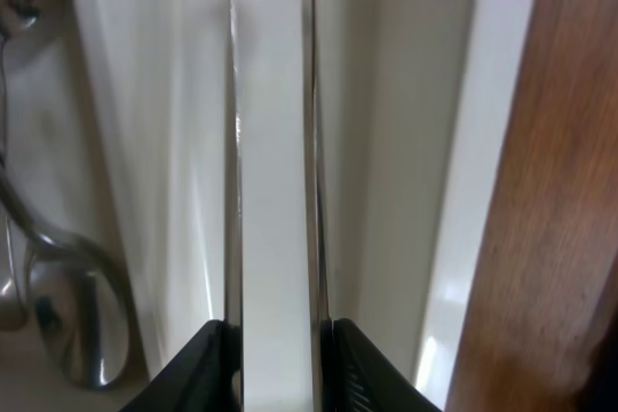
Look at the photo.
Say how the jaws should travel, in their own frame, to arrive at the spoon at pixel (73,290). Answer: 93mm to the left, then 34mm down, then 61mm forward
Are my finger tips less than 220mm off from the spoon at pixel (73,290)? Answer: Yes
